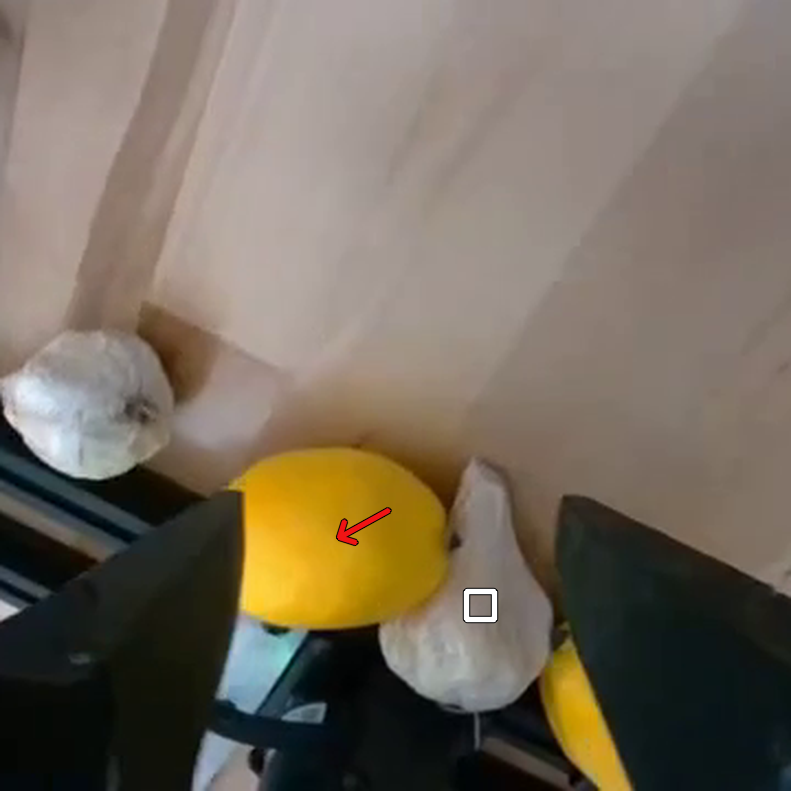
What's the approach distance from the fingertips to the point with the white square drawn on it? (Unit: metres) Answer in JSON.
{"result_m": 0.062}
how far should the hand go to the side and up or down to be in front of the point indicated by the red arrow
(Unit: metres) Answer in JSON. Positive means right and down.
{"right_m": -0.006, "down_m": 0.035}
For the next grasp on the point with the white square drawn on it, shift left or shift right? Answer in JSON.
{"result": "right"}
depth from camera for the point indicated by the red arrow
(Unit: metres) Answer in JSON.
{"result_m": 0.174}
